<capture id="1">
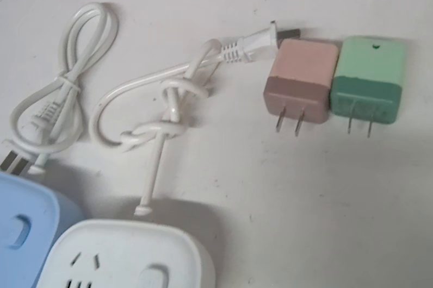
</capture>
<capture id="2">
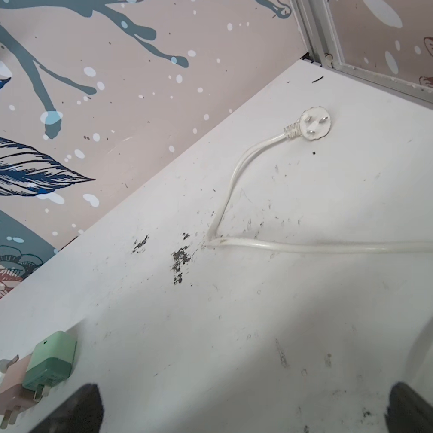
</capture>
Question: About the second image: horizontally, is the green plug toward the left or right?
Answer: left

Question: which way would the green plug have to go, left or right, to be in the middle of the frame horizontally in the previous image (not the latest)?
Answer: left

